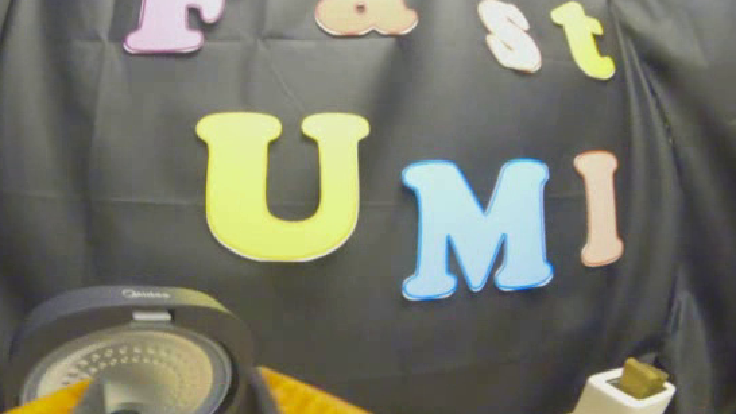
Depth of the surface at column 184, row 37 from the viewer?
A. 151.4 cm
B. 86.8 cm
B. 86.8 cm
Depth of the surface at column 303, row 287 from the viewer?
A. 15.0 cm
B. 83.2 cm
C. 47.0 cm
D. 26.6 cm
B. 83.2 cm
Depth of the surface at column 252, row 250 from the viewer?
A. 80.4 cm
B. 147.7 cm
A. 80.4 cm
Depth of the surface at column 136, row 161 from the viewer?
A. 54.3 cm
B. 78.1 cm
B. 78.1 cm
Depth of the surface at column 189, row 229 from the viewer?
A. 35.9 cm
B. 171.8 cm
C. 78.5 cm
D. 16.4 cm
C. 78.5 cm
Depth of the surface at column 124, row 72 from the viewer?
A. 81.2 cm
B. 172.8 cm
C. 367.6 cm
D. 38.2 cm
A. 81.2 cm
